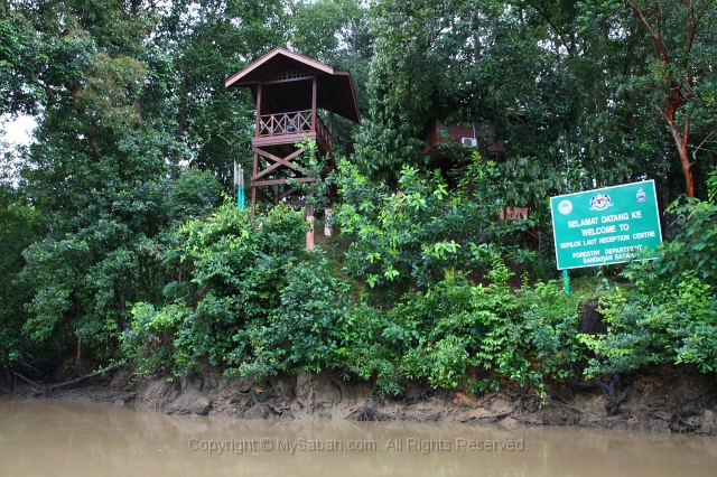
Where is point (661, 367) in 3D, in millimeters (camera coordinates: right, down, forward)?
(4725, 2018, 8219)

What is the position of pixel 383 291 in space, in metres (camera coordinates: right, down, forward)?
(0.51, 1.08, 10.74)

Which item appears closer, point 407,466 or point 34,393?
point 407,466

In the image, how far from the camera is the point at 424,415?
912 centimetres

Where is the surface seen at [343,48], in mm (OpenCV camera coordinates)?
(-731, -9176, 25469)

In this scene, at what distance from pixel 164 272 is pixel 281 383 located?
16.8 ft

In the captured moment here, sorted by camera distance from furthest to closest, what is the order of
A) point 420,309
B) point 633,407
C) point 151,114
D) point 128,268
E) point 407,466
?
point 151,114 > point 128,268 > point 420,309 > point 633,407 > point 407,466

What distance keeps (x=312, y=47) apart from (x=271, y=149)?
10.6 metres

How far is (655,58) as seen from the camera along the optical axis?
10.3m

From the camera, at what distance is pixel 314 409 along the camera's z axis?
9.63 m

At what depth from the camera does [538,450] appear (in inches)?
276

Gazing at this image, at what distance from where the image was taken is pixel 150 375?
11453mm

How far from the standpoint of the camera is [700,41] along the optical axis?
10445 millimetres

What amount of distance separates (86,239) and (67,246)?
0.56 metres

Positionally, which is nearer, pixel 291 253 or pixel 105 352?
pixel 291 253

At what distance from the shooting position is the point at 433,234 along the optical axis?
10.4m

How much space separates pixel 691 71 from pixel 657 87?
2.07ft

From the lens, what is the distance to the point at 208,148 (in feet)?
66.2

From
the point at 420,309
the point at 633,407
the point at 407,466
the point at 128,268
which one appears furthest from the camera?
the point at 128,268

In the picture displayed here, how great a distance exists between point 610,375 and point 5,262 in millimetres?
14744

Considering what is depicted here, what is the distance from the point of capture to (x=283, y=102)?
17547 millimetres

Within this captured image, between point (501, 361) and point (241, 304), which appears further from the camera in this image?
point (241, 304)

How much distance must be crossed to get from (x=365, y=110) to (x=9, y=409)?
53.7ft
